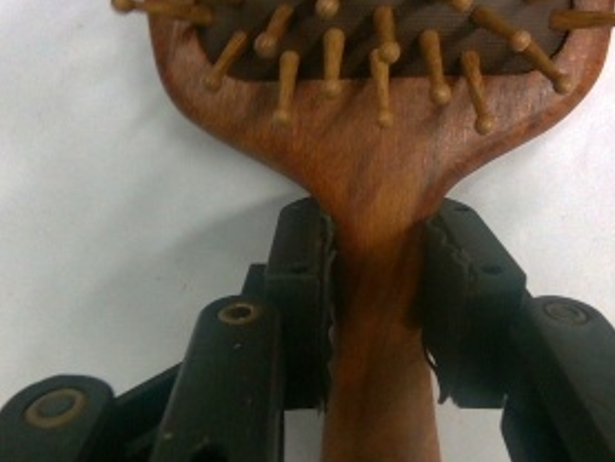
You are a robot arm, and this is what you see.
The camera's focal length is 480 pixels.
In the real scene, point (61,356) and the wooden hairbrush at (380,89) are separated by 0.096 m, point to point.
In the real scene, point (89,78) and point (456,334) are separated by 0.089 m, point to point.
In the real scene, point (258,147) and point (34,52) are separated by 0.059 m, point to point.
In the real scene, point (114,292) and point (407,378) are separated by 0.068 m, point to point.
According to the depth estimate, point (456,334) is 0.070 m from the camera.
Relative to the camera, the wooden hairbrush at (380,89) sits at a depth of 0.070 m.
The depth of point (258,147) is 0.082 m.
